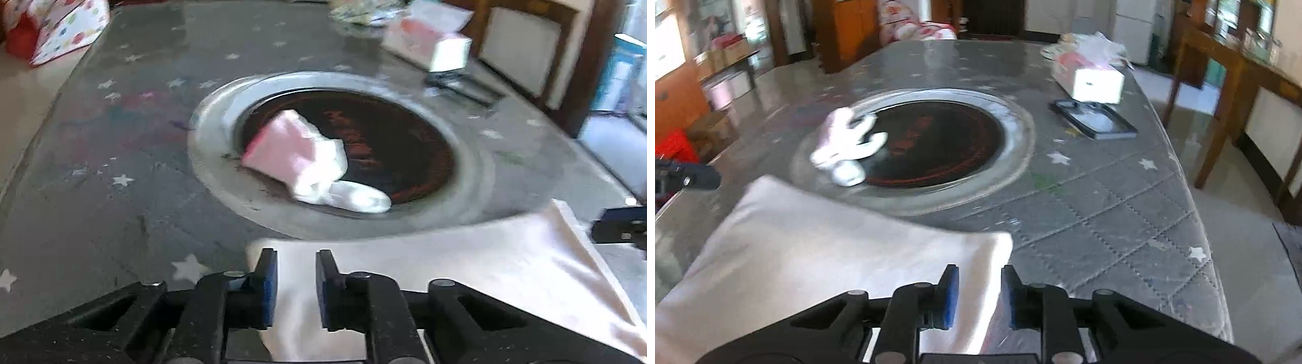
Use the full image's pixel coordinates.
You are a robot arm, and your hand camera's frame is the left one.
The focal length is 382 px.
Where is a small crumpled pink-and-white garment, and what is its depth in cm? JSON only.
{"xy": [309, 158], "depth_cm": 30.2}
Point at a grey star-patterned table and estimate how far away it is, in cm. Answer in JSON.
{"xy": [115, 164], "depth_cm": 31.6}
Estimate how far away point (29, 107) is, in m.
1.723
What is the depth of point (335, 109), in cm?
44.1
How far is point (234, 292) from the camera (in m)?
0.098
